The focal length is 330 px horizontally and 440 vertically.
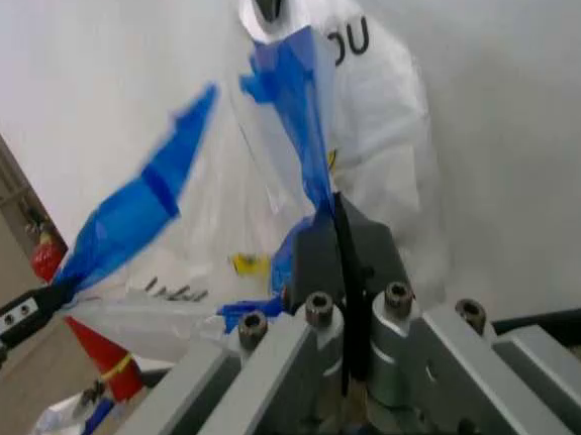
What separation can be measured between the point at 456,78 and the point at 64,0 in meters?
0.656

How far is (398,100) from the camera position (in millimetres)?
396

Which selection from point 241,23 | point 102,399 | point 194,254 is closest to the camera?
point 241,23

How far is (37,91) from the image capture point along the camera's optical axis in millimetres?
689

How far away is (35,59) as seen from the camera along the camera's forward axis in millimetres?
659

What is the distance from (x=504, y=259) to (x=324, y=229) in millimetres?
475

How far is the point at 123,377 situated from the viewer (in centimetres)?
99.6

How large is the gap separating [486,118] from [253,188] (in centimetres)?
35.3

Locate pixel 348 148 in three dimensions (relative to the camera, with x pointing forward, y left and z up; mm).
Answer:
(431, -77, 68)

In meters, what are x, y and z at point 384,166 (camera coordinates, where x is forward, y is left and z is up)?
(0.422, -0.123, 0.050)

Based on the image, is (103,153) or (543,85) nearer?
(543,85)

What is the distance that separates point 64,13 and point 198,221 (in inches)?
14.40

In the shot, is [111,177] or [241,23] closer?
[241,23]

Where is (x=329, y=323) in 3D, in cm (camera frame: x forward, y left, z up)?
(8.5, -1.0, -2.1)

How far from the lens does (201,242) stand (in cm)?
68.4

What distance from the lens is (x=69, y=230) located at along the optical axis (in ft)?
2.738

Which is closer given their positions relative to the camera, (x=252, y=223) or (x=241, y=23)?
(x=241, y=23)

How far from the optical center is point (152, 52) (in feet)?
1.846

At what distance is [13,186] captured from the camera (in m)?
2.799

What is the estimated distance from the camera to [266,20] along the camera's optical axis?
0.440 metres

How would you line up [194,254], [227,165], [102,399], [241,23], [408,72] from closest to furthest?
[408,72], [241,23], [227,165], [194,254], [102,399]

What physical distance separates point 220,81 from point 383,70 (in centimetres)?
26.9

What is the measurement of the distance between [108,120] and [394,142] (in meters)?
0.553
